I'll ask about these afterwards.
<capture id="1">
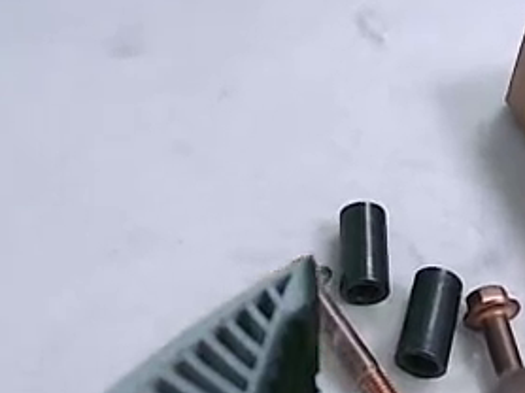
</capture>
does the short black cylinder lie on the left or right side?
right
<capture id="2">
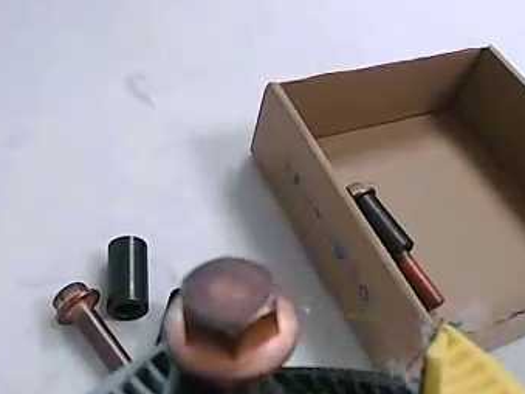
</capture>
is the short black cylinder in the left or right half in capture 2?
left
